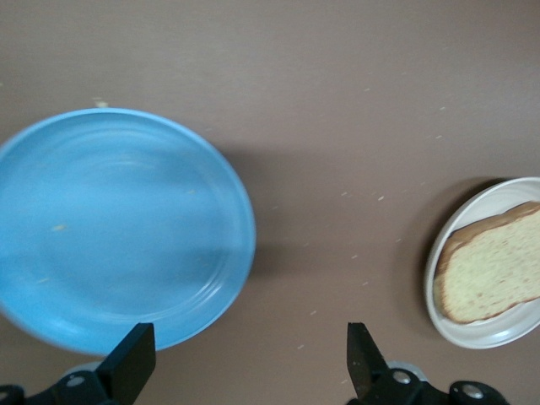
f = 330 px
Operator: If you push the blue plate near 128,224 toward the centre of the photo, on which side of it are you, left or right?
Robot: left
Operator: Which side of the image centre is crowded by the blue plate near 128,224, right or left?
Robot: left
